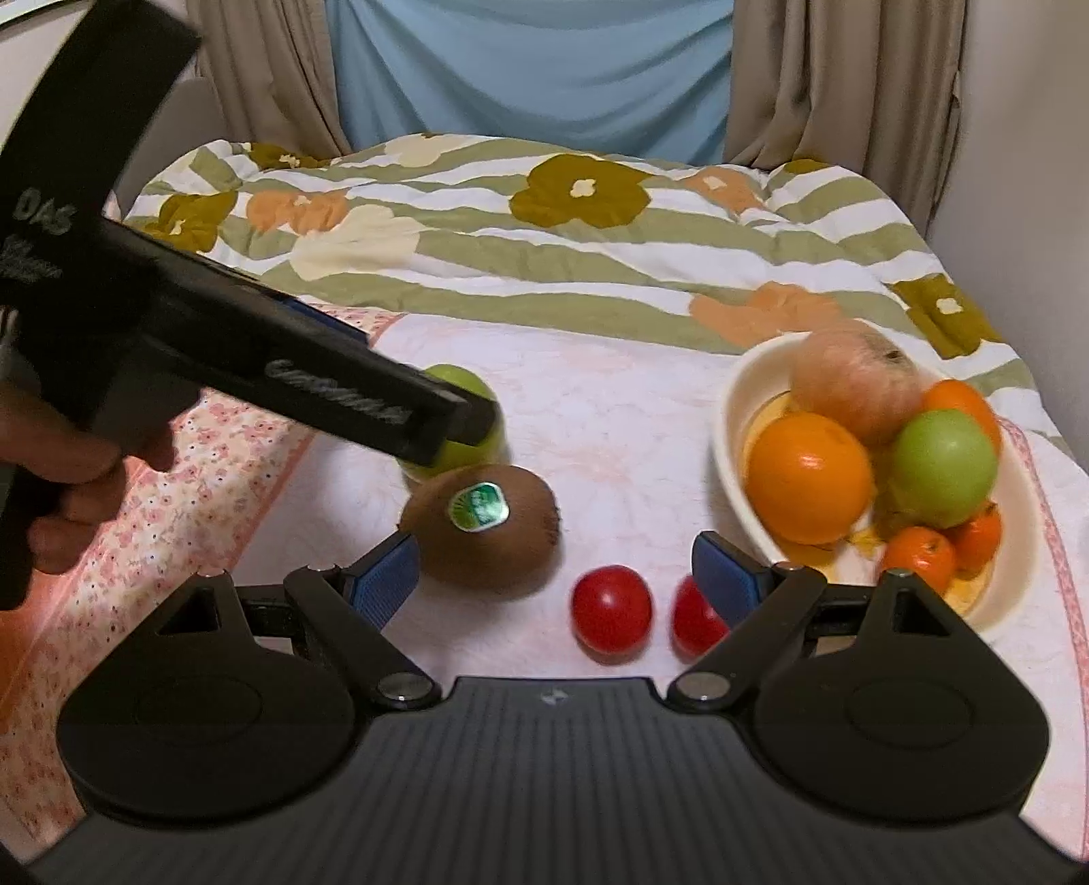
Give me the width of the brown kiwi, please. Answer in mm.
about 62 millimetres
Work out which of the fruit bowl and the small red fruit at x=610, y=600 is closer to the camera.
the small red fruit
What depth does the camera see the brown kiwi at in mm?
about 180 millimetres
